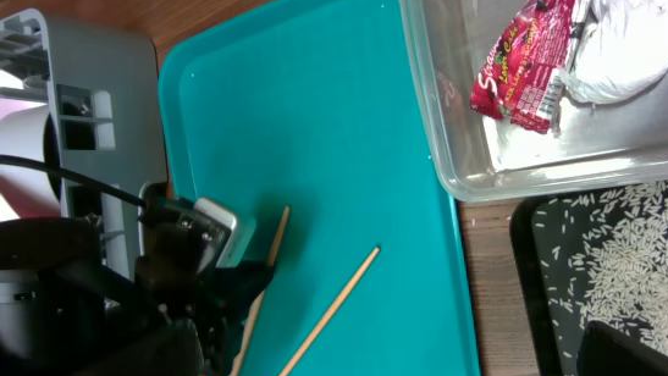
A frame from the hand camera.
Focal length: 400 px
wrist camera: gripper needs up or down to point at the white tissue located at (636, 39)?
up
Could you tell me the side and height adjustment to line the gripper up with the red wrapper located at (517, 88) in cm?
right by 8.8 centimeters; up by 2.6 centimeters
The gripper needs to line up with the white tissue located at (636, 39); what side-to-side move does that take in cm?
right by 14.0 centimeters
how far till the fingertips are even with the white tissue located at (636, 39)
Use cm.
16.9 centimeters
How far ahead of the fingertips is the red wrapper located at (517, 88), measured along the gripper's pointing direction in cm?
20.6 centimeters
